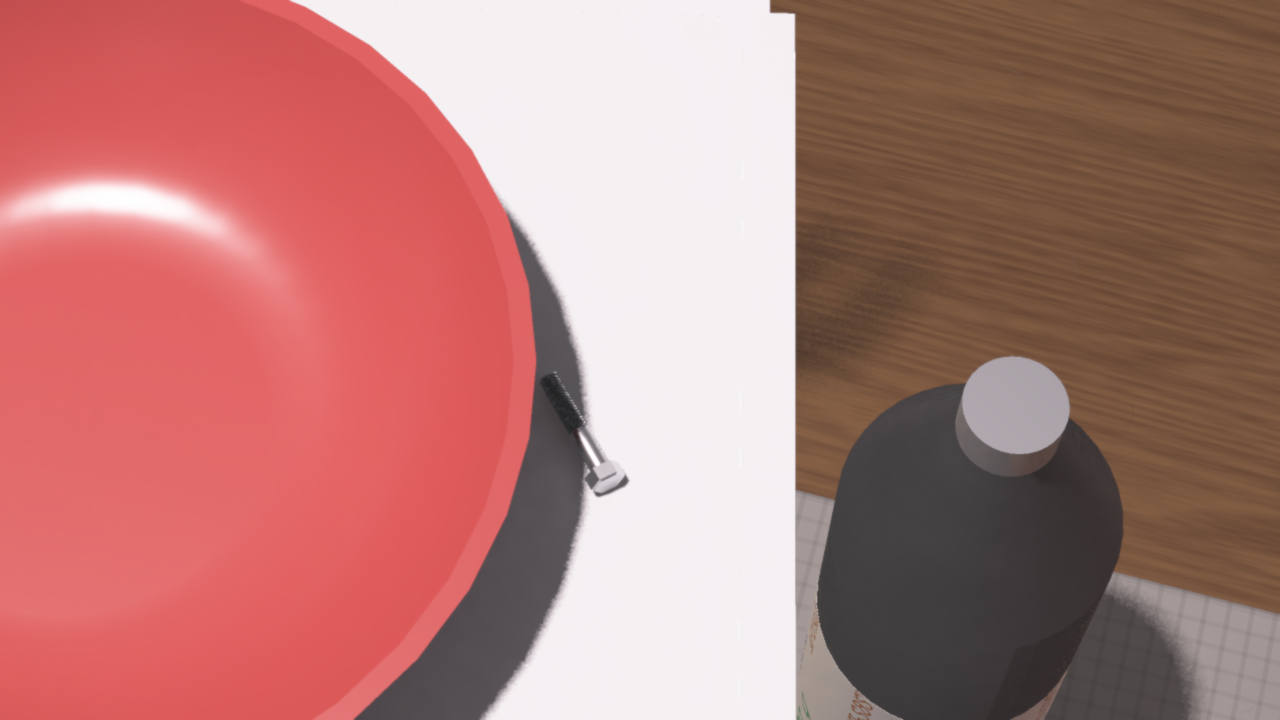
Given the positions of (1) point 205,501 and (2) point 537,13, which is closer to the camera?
(1) point 205,501

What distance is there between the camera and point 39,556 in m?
0.373

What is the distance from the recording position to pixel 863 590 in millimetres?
820

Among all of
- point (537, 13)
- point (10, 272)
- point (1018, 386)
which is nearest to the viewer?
point (10, 272)

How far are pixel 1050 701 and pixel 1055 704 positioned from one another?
0.476 ft

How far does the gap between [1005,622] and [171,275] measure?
0.457 metres

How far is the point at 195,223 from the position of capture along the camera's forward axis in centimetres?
39.6

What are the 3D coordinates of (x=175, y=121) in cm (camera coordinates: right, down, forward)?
(-6.8, -3.5, 39.6)

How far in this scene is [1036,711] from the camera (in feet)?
2.936

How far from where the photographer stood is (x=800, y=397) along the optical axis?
6.892 ft

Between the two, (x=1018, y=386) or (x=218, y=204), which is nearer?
(x=218, y=204)

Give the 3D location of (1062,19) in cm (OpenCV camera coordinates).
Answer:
(35.1, -28.3, 225.6)

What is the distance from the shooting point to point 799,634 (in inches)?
41.78

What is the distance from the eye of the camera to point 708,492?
384 millimetres

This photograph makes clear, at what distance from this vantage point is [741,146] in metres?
0.408

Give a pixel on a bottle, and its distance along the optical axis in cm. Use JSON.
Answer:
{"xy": [961, 555], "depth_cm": 79.1}

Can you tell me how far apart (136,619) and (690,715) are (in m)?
0.076
